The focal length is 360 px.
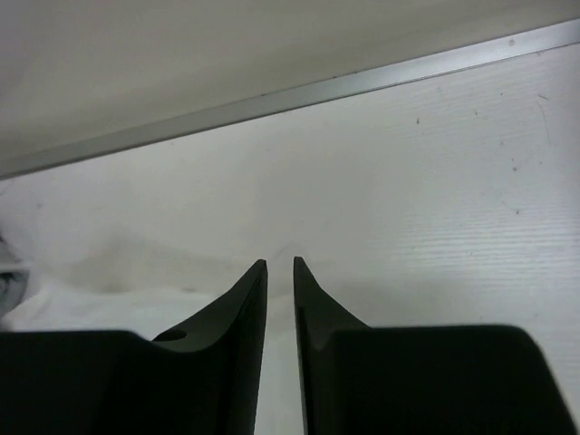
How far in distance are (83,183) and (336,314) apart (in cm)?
43.1

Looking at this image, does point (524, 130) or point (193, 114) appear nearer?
point (524, 130)

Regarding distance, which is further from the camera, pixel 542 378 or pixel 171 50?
pixel 171 50

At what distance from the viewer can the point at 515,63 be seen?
268 millimetres

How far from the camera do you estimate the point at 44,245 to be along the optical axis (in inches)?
17.13

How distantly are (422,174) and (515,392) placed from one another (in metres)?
0.271

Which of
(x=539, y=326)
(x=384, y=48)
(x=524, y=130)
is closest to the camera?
(x=539, y=326)

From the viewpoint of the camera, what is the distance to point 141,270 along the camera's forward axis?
37.2 cm

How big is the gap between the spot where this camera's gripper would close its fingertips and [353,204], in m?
0.163

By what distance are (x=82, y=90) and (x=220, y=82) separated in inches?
6.04

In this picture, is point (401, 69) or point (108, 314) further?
point (108, 314)

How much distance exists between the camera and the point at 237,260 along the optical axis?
1.087ft

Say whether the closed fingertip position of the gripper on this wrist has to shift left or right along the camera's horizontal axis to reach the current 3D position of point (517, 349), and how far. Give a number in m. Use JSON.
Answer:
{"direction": "right", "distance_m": 0.026}

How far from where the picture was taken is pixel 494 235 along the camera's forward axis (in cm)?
25.6

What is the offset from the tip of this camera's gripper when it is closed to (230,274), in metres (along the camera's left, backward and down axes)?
(0.052, -0.183, 0.030)

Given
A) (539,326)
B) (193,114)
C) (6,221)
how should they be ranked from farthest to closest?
(6,221) → (193,114) → (539,326)

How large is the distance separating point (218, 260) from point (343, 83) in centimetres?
19.9

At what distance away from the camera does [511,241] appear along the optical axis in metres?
0.252

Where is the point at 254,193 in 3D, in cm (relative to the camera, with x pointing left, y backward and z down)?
(3.5, -33.6, -2.6)

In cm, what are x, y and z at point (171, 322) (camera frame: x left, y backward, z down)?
(11.8, -34.9, 10.0)

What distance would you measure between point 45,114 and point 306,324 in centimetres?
46.4

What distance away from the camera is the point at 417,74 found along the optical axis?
11.63 inches

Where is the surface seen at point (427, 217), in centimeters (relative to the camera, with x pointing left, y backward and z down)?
(-10.5, -27.5, -0.2)

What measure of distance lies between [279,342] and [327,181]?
0.144 metres

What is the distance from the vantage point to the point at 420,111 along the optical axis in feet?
0.949

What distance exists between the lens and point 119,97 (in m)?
0.374

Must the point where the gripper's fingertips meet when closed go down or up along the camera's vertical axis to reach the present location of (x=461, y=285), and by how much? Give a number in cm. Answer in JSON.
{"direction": "down", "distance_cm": 2.8}
